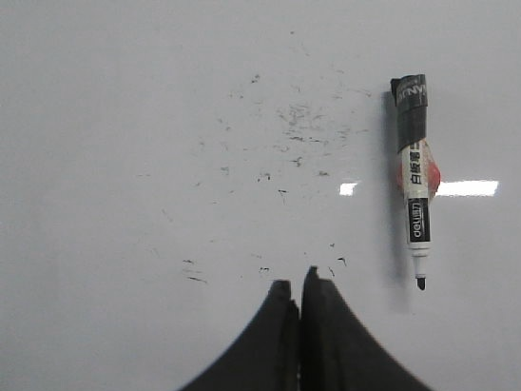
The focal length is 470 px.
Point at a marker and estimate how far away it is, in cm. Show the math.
Location: (409, 89)
Opposite edges: (409, 75), (428, 254)
Span in pixels = √((428 − 409)² + (254 − 75)²) = 180 px
True span ≈ 11.4 cm
Distance = focal length × true span / span in pixels = 470 × 11.4 / 180 = 29.8 cm
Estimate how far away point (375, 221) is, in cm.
31.8
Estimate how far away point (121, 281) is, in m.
0.317
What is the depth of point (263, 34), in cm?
32.6
